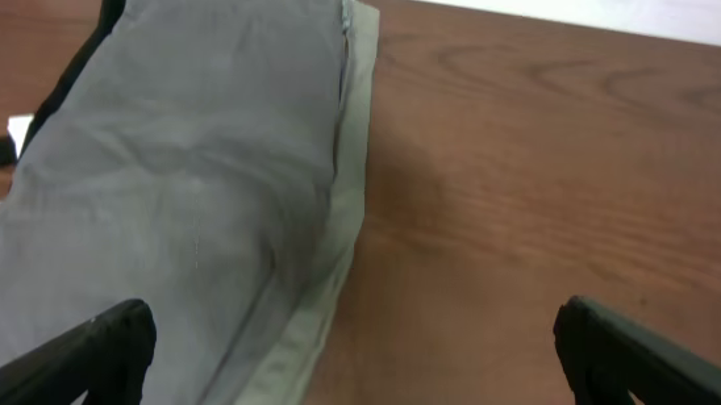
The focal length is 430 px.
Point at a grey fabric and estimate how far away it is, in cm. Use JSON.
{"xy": [162, 209], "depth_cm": 31.5}
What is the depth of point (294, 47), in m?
0.40
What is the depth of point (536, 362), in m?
0.35
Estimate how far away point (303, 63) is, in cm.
39.4
